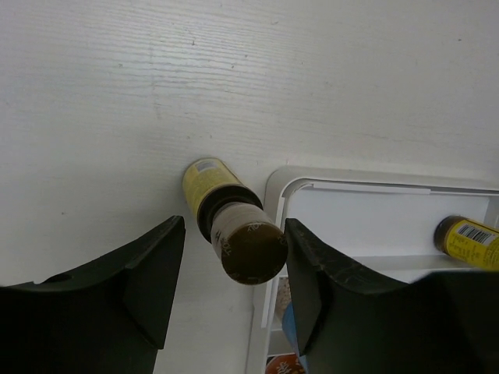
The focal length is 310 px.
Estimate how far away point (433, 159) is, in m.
0.32
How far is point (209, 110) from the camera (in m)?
0.25
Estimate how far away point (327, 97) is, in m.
0.28
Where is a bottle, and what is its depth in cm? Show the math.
Position in the image: (468, 241)
Endpoints: (463, 260), (477, 223)
Span in the image = √((477 − 463)² + (260 − 223)²) = 40 px
Physical span ≈ 3.9 cm
Distance from the camera = focal length × physical span ÷ span in the image = 310 × 3.9 ÷ 40 = 30.2 cm
